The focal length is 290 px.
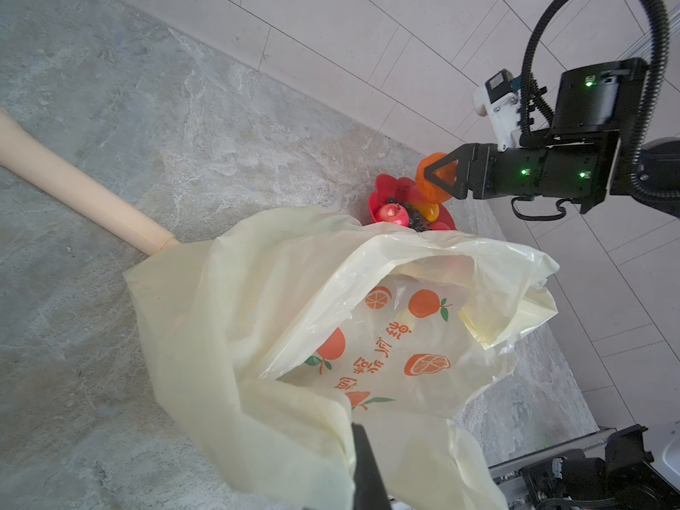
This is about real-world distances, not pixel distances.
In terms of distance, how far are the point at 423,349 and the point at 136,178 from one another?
359 millimetres

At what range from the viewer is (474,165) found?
1.215ft

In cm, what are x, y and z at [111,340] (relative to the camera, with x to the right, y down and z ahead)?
(-20.4, 7.1, 25.4)

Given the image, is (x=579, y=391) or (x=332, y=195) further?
(x=579, y=391)

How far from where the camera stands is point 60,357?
23.2 cm

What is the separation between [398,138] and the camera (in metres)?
0.80

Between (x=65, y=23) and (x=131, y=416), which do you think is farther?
(x=65, y=23)

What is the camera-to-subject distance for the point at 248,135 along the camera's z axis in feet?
1.51

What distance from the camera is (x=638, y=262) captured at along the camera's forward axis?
62.7cm

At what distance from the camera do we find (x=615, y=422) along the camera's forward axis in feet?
2.06

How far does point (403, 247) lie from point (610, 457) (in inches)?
18.91

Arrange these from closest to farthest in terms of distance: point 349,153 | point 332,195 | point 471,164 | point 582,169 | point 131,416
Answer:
1. point 131,416
2. point 582,169
3. point 471,164
4. point 332,195
5. point 349,153

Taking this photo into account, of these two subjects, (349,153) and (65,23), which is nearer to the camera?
(65,23)

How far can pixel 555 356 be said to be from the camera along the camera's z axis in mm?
659

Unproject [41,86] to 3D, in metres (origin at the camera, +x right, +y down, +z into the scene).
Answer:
(-0.334, -0.176, 0.330)

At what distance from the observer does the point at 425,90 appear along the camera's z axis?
0.72 m

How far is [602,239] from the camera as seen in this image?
68.5cm

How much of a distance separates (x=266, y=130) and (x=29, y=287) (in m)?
0.36

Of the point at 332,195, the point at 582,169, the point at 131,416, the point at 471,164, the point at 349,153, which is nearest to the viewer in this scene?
the point at 131,416

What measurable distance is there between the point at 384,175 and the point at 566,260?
555 mm

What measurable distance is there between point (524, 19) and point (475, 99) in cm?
41.9

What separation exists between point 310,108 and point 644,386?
905 millimetres

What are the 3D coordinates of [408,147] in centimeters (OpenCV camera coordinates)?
(18.1, -26.3, 75.9)
